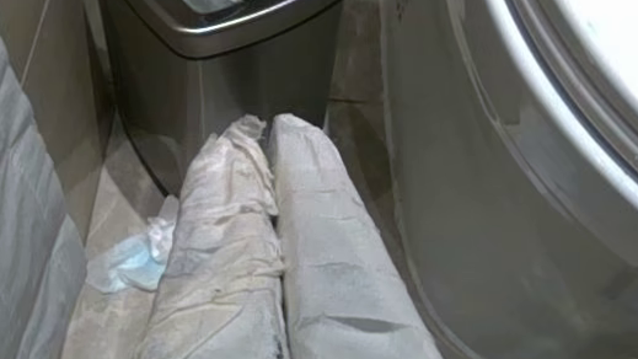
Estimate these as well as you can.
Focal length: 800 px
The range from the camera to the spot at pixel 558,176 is 17.6 inches.
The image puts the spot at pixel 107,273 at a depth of 30.8 inches.
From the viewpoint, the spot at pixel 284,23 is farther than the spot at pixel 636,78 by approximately 9.0 inches.
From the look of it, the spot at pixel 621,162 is 15.9 inches from the camera.
